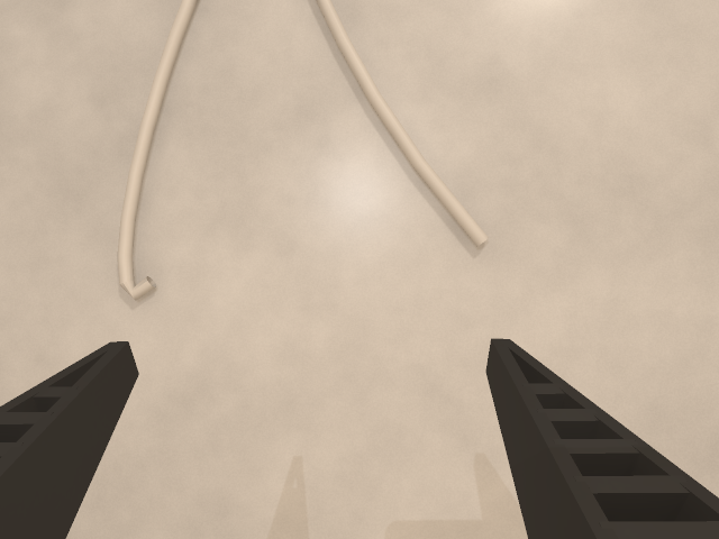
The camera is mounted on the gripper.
Camera-to-point 406,421 range?
A. 0.126 m
B. 0.070 m
C. 0.039 m
D. 0.225 m
=> D
depth from camera for point 667,268
A. 1.599 m
B. 0.430 m
C. 0.223 m
D. 0.830 m
=> C
how far between point 609,228 and point 406,421
A. 0.069 m
B. 0.035 m
C. 0.018 m
D. 0.135 m
=> D
Give me the depth of point 521,160.
A. 0.406 m
B. 0.232 m
C. 0.133 m
=> B
How much distance separates the camera from point 653,339?
A. 0.140 m
B. 0.089 m
C. 0.221 m
D. 0.348 m
=> C
Range to point 609,228?
A. 0.056 m
B. 0.227 m
C. 0.457 m
D. 0.112 m
=> B
Point 325,508 is less than 0.1 m from camera, true?
A. No
B. Yes
=> A
Looking at this photo, what's the depth of point 460,358?
A. 0.149 m
B. 0.226 m
C. 0.343 m
D. 0.520 m
=> B
